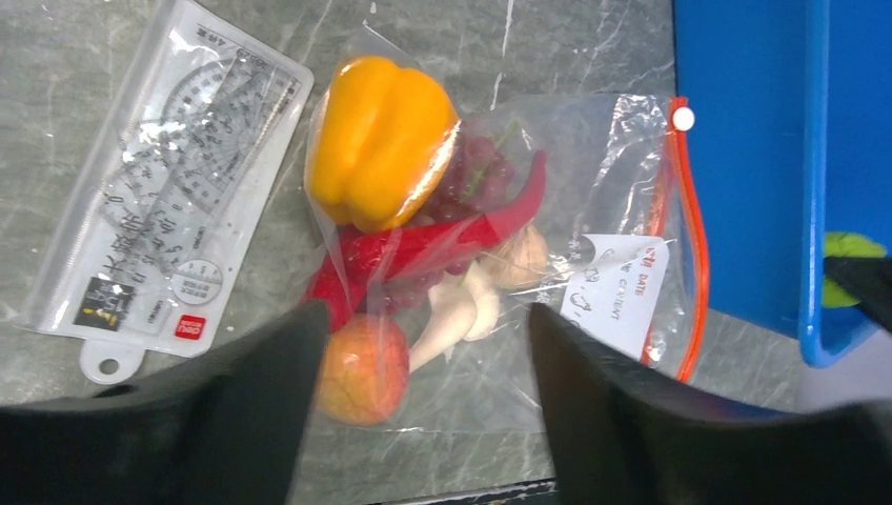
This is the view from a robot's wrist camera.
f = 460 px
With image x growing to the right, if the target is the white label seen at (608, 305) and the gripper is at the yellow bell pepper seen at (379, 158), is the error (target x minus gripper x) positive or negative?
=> Positive
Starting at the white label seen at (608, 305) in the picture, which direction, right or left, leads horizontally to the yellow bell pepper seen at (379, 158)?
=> Left
